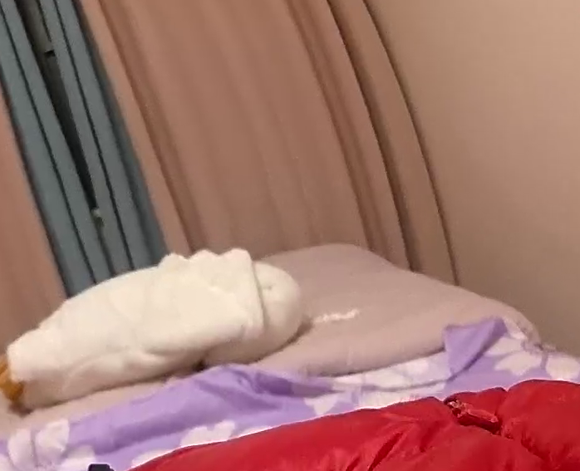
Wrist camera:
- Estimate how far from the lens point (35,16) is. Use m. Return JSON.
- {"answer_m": 1.51}
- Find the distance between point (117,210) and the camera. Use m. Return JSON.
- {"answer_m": 1.53}
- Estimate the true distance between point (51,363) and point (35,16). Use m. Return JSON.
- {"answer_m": 1.29}
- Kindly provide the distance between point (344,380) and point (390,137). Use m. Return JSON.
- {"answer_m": 1.14}
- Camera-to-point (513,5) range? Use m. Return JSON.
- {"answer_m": 1.08}
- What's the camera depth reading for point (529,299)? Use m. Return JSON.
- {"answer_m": 1.40}
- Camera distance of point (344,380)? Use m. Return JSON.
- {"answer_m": 0.76}
